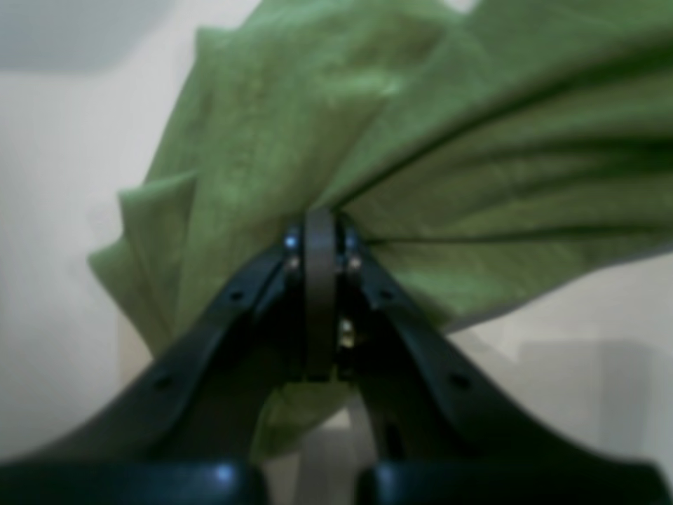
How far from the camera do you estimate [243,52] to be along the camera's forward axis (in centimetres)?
12.0

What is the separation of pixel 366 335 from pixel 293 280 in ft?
0.073

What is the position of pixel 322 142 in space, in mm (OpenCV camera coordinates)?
(-4, -33, 114)

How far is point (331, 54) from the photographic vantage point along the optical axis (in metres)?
0.115

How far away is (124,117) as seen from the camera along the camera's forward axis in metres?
0.140

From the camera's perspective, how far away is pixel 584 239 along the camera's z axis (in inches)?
4.39

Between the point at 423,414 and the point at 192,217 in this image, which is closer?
the point at 423,414

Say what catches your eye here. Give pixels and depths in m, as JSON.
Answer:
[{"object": "t-shirt", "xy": [422, 161], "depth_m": 0.109}]

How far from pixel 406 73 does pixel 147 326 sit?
11.5 centimetres

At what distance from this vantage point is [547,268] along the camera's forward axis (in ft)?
0.367

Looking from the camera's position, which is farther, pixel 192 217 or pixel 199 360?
pixel 192 217

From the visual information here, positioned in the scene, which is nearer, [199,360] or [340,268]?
[199,360]

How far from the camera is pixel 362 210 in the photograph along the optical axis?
0.115m

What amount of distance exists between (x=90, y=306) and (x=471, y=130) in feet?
0.448

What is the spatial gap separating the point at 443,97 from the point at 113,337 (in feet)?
0.426

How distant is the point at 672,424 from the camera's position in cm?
10.7

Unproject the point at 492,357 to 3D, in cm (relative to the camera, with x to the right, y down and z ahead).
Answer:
(4.7, 3.1, 11.6)

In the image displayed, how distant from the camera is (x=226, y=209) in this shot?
0.381ft
